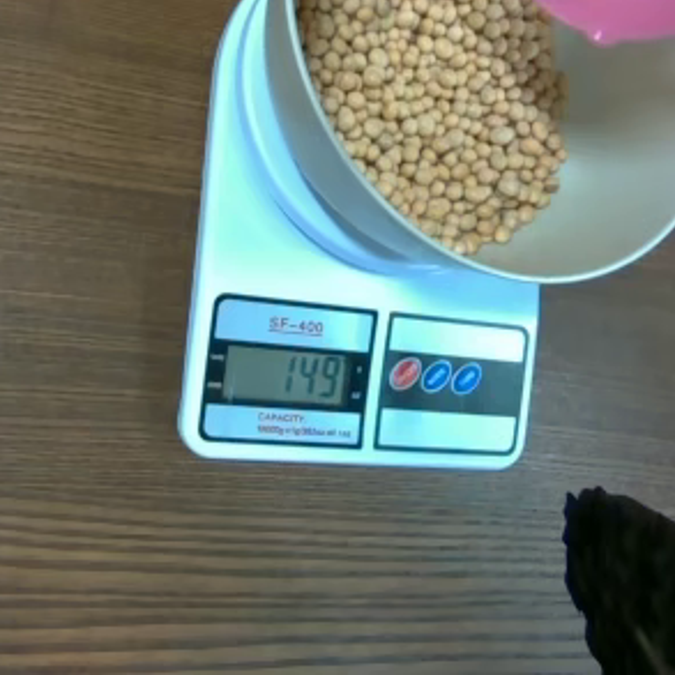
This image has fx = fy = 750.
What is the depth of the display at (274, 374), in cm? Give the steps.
True size ≈ 4.8 cm
Edges: (227, 372), (347, 378)
Apparent size = √((347 − 227)² + (378 − 372)²) = 120 px
Distance = focal length × true size ÷ apparent size = 750 × 4.8 ÷ 120 = 30.0 cm
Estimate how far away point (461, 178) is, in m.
0.28
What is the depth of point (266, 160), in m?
0.27
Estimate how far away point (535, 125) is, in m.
0.29
